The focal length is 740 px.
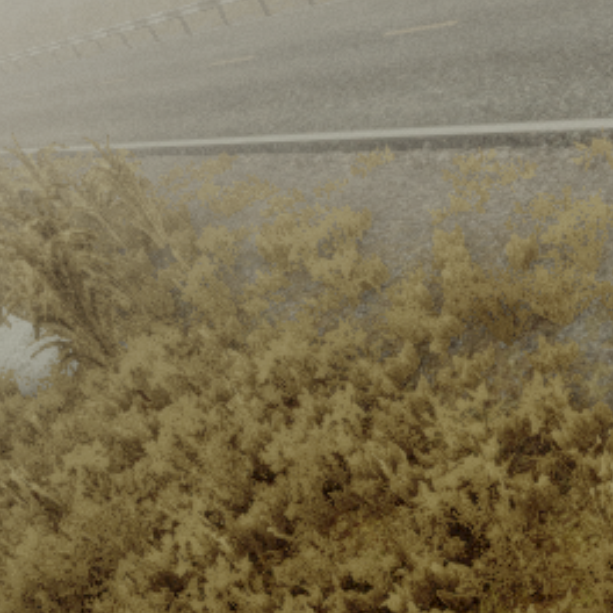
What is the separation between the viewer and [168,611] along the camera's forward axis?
505cm

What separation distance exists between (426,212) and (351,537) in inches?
162

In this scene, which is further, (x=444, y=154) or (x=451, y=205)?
(x=444, y=154)

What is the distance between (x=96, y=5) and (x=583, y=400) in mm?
30655

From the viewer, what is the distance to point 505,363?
557 centimetres

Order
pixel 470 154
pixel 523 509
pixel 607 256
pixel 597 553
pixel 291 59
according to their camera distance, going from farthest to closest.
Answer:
1. pixel 291 59
2. pixel 470 154
3. pixel 607 256
4. pixel 523 509
5. pixel 597 553

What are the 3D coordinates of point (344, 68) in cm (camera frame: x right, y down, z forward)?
(76, -418, 1325)

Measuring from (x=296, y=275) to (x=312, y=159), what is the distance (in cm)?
326

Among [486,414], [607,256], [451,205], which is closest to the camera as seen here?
[486,414]

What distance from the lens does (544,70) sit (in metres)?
9.31

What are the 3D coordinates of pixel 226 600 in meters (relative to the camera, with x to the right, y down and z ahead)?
(-0.47, 1.85, 4.73)

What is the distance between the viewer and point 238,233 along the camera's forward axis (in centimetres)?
986

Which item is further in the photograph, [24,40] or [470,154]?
[24,40]

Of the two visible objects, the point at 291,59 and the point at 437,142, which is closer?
the point at 437,142

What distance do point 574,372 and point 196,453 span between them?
10.8ft

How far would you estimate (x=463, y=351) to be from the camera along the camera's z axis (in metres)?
5.91

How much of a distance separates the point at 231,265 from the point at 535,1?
6.90m

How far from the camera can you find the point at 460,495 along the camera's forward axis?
4209 millimetres

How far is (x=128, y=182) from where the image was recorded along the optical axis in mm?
10247

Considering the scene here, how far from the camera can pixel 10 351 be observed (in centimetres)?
1081

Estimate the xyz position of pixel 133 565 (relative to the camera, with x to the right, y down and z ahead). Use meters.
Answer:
(-1.16, 1.80, 5.33)

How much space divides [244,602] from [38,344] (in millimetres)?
6809

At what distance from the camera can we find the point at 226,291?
7.90 m
